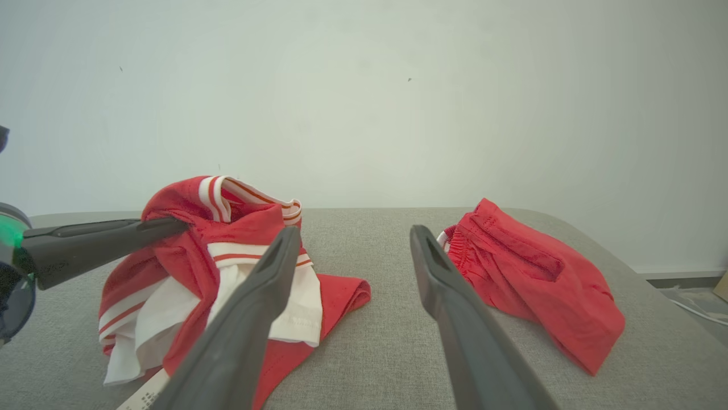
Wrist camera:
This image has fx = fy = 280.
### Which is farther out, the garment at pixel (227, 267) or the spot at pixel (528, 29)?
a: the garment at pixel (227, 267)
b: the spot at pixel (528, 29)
b

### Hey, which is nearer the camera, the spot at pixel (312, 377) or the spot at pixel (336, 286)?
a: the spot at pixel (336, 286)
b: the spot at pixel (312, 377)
b

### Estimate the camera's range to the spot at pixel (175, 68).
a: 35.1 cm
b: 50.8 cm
b

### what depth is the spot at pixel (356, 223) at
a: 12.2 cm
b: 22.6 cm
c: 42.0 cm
c

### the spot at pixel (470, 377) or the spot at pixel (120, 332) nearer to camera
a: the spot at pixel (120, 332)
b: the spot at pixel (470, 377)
b

